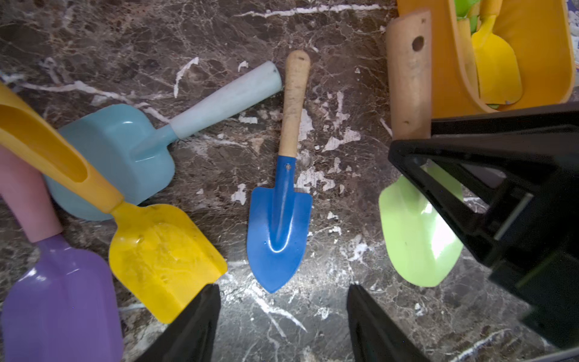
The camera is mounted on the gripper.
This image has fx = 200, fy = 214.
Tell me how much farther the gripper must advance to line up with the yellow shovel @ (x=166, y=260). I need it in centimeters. 6.7
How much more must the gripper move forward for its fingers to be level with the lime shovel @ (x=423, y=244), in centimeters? 5.9
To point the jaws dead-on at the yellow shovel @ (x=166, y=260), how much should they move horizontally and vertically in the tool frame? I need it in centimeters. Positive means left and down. [10.3, 5.2]
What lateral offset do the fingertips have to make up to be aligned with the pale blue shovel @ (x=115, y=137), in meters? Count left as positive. 0.135
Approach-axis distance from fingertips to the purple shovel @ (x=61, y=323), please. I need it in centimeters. 2.4
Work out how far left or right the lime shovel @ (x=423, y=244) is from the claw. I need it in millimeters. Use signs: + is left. -111
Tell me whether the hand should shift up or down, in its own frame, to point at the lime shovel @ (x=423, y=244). down
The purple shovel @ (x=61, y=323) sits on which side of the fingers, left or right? left
